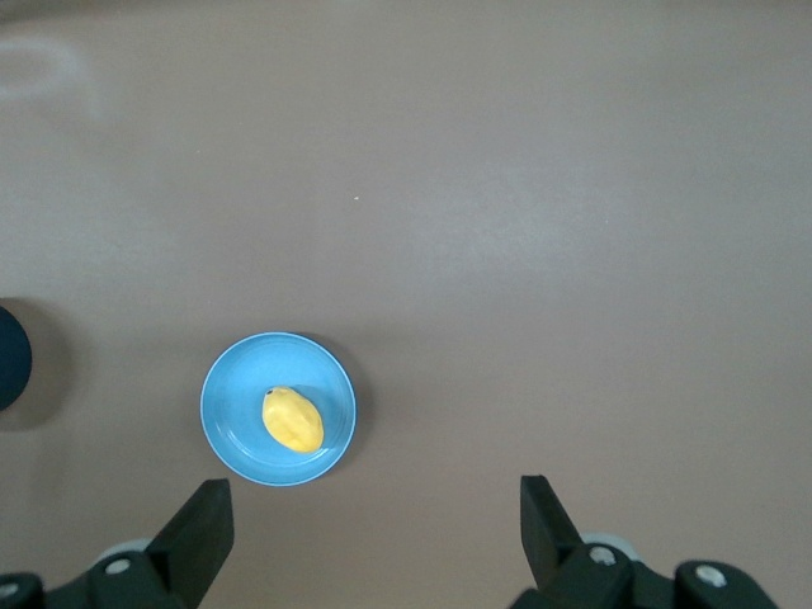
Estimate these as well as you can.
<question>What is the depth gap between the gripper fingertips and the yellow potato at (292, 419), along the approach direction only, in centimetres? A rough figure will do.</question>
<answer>41</answer>
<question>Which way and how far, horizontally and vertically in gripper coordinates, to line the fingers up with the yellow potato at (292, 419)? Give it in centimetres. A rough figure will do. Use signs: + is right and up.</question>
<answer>(-12, -12)</answer>
